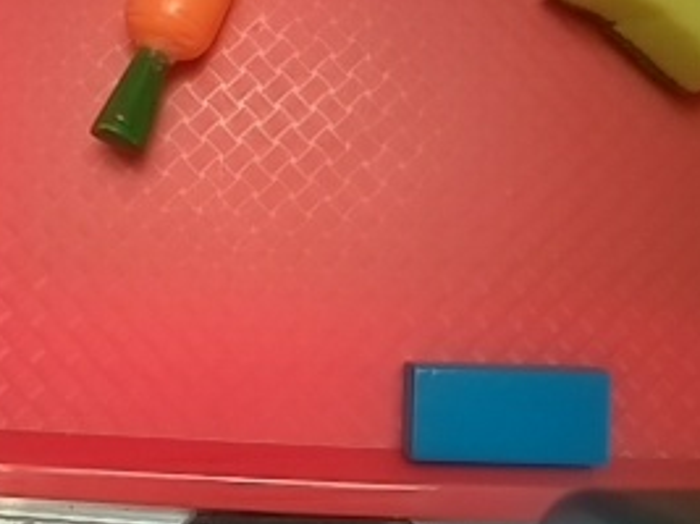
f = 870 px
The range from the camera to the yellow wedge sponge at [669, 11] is 294 mm.
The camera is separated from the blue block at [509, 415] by 288 mm.
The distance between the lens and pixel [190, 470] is 266 mm.
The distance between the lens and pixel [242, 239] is 288 mm.
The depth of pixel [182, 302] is 282 mm.
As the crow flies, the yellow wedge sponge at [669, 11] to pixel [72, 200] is 202 mm.
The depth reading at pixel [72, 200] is 277 mm.
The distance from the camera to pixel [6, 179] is 273 mm.
